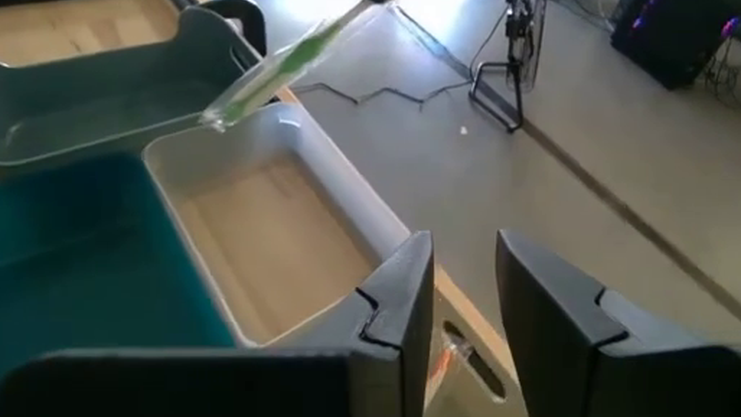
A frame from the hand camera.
how much do we shift the wrist sideways to center the fingers on the grey bin located at (64, 110)
[a] left by 13 inches
[b] right by 13 inches
a
Work out how far left or right the teal bin located at (80, 279) is from the claw.
[a] right by 10 inches
[b] left by 10 inches
b
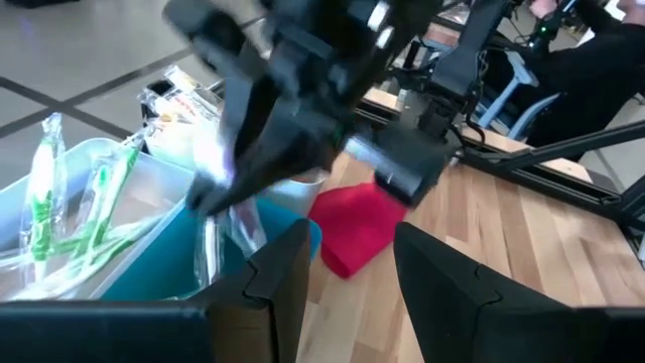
how much do we shift the wrist sideways to center the fingers on the teal bin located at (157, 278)
[a] right by 6 inches
[b] left by 6 inches
b
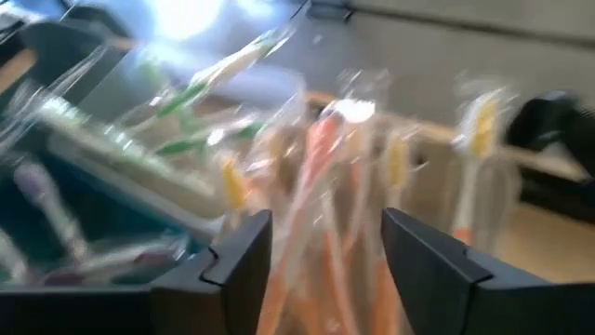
how much do we shift the wrist sideways to center the fingers on the toothbrush located at (38, 187)
[a] left by 8 inches
[b] right by 8 inches
a
